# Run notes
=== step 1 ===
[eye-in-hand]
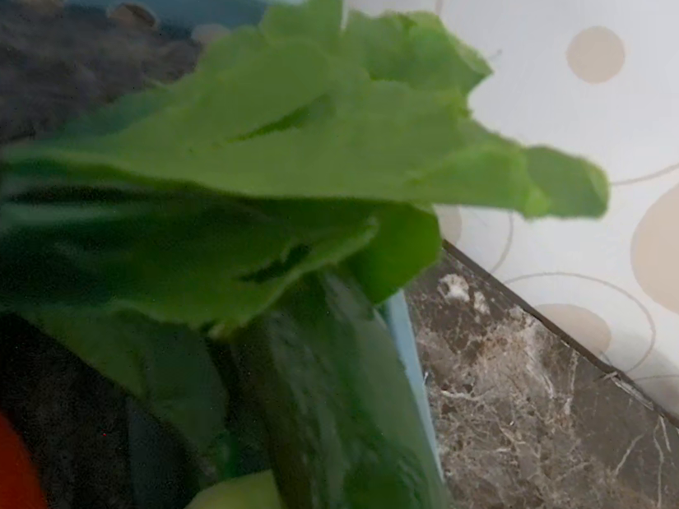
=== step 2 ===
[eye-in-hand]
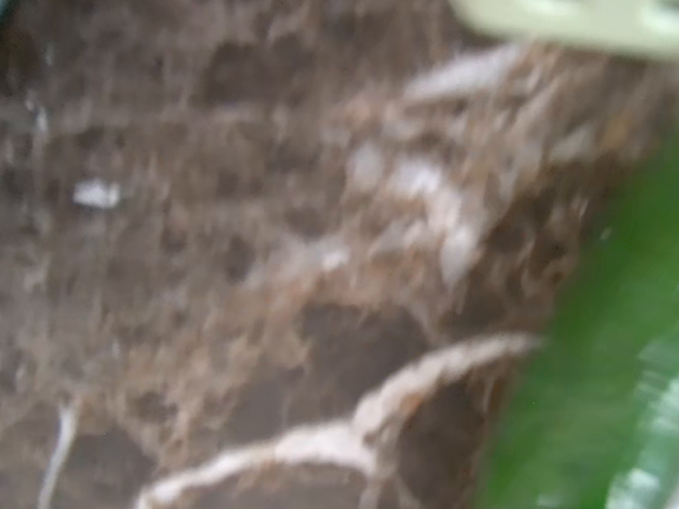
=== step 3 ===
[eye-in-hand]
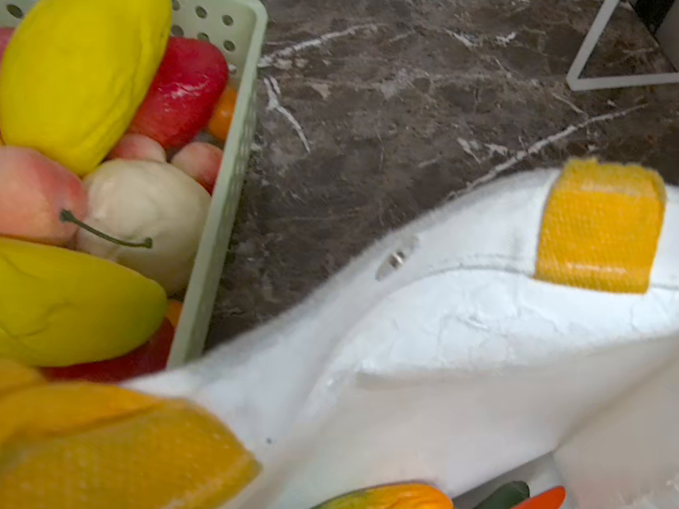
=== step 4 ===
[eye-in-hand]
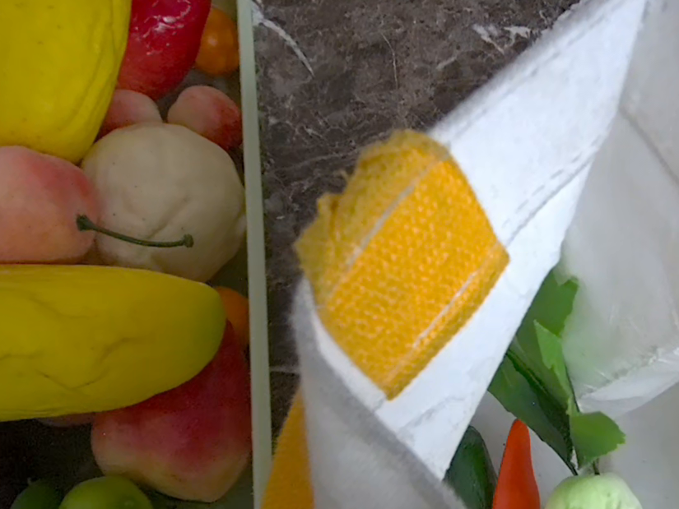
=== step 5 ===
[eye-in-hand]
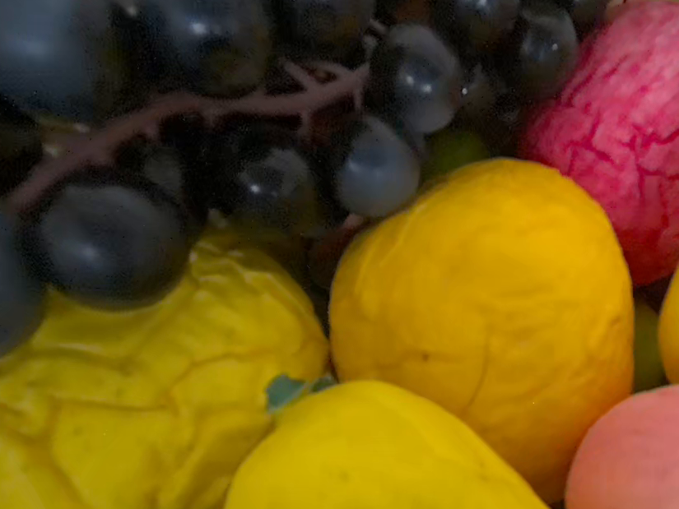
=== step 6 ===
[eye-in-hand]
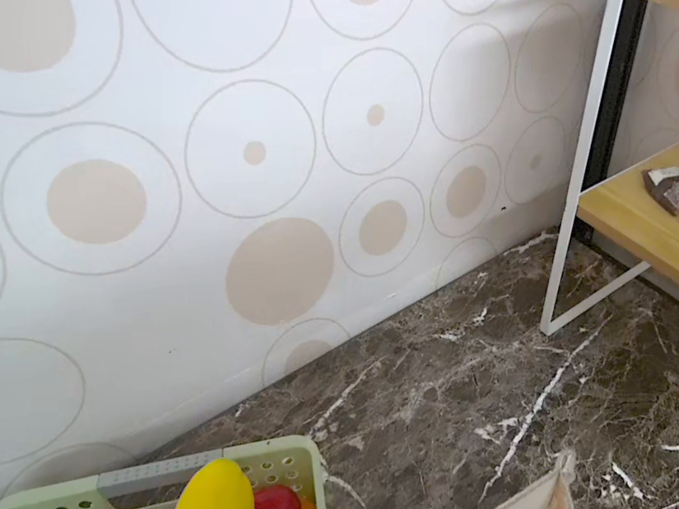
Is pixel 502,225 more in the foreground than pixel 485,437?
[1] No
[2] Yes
[1]
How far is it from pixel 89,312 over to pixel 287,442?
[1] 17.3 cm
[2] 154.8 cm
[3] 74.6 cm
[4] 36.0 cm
[1]
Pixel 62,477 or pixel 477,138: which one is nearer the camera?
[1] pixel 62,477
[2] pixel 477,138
[1]
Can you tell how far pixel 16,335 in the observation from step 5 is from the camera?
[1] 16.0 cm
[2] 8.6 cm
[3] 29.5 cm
[2]
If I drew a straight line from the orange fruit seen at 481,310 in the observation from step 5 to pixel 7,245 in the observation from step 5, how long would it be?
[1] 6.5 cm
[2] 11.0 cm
[1]
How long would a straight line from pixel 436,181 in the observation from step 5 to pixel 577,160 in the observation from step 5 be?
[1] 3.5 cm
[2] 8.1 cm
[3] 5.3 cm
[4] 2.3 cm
[1]
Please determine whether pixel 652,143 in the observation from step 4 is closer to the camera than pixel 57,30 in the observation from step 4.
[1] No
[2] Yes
[2]
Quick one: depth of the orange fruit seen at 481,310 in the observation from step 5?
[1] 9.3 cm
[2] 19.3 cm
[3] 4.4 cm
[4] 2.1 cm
[1]
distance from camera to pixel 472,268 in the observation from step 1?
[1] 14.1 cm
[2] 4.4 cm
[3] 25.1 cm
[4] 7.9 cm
[3]
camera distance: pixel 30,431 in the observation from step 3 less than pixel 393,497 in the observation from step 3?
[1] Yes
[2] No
[1]
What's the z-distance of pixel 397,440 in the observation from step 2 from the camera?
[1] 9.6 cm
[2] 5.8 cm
[1]
